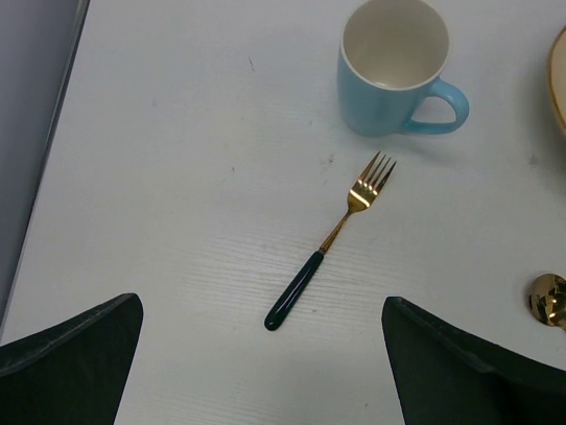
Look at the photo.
What's the remaining forward stroke to the dark handle at (293,291)?
12.7 cm
Should the end effector go left or right so it's aligned with the gold fork at (370,183)?
right
Which direction and how far sideways to align the fingertips with the gold spoon at (550,294)?
23.7 cm right
Left or right: where is the dark handle at (293,291) relative to the jaws?
right
How far is it from the fingertips to the blue mug at (396,42)?
28.6 cm
How far forward must the end effector still travel before its fingertips draw even with the gold fork at (370,183)?
21.4 cm
